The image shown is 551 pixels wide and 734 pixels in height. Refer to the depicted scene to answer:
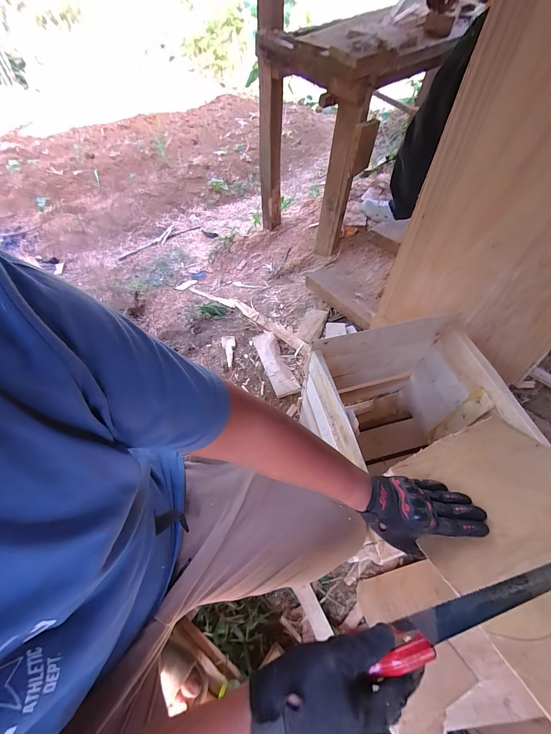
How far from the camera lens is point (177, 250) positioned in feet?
7.080

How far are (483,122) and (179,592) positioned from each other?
0.947 m

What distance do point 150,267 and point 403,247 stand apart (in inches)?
64.09

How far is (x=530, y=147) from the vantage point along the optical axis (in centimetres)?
55.1

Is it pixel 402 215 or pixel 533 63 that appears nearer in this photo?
pixel 533 63

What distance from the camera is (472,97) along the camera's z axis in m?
0.560

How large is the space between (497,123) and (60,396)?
0.823 metres

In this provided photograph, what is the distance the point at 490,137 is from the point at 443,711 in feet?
3.618

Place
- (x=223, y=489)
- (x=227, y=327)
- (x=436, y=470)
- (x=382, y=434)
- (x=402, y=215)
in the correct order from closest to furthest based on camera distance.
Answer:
(x=223, y=489), (x=436, y=470), (x=382, y=434), (x=227, y=327), (x=402, y=215)

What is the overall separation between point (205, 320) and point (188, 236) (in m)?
1.329

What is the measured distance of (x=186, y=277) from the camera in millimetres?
1852

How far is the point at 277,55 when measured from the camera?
3.519 feet

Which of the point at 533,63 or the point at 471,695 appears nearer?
the point at 533,63

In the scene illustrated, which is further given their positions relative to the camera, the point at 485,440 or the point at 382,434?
the point at 382,434

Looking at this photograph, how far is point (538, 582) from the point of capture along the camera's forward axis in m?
0.333

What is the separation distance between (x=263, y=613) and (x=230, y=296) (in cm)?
126.9

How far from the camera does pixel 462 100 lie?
57.4 centimetres

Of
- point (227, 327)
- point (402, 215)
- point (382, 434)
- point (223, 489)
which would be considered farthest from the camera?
point (402, 215)

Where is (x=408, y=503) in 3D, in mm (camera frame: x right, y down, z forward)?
(204, 210, 460)

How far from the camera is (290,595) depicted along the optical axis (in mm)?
743

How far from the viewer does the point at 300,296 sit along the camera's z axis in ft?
4.466

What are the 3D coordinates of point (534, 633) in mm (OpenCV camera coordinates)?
(321, 331, 370)

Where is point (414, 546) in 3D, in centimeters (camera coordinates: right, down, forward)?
(21.4, 27.6, 45.9)
